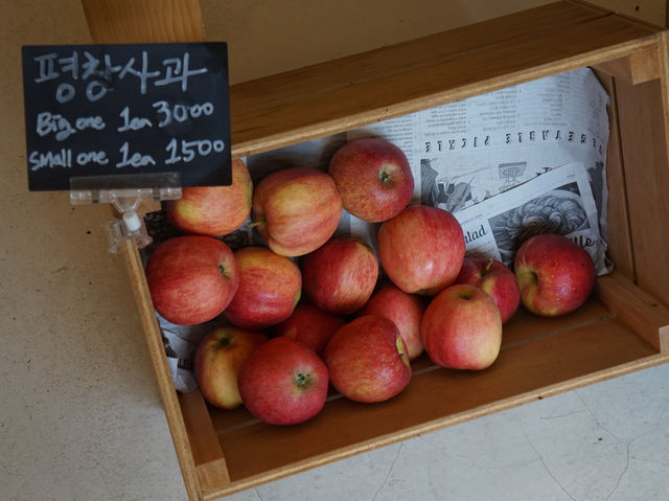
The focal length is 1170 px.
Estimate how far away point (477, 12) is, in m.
1.33
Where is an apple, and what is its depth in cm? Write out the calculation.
Position in the image: (191, 278)
Opposite edges: (152, 299), (234, 257)
Size in pixels = √((234 − 152)² + (299 − 257)²) = 92 px
True size ≈ 7.9 cm
Depth = focal length × true size / size in pixels = 1170 × 7.9 / 92 = 100.5 cm
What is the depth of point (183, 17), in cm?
93.8
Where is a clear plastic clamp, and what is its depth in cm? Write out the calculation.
Position in the image: (125, 201)
Opposite edges: (71, 203), (181, 196)
Size in pixels = √((181 − 71)² + (203 − 196)²) = 110 px
True size ≈ 8.4 cm
Depth = focal length × true size / size in pixels = 1170 × 8.4 / 110 = 89.3 cm
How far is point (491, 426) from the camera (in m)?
1.25
